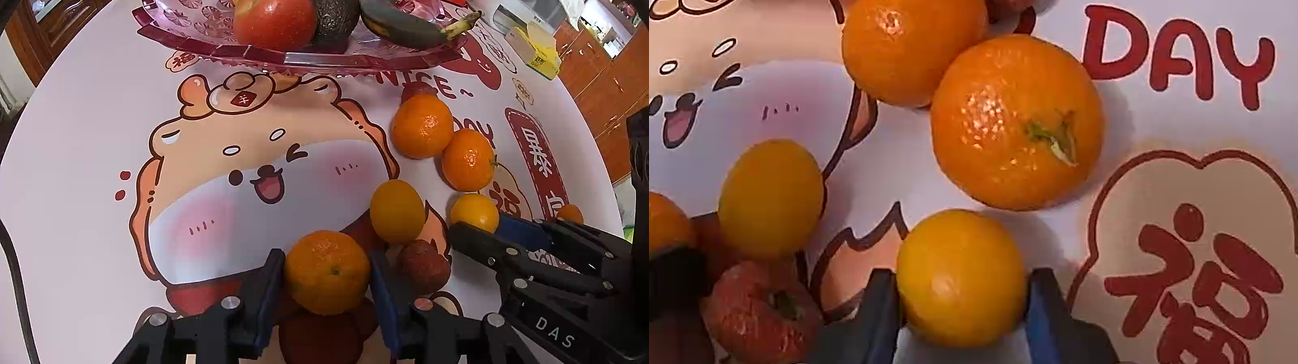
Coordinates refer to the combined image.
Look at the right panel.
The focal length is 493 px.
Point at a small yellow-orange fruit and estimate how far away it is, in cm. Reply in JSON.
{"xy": [961, 277], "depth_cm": 10.6}
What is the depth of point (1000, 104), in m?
0.11
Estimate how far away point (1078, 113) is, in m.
0.11
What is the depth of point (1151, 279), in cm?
12.4
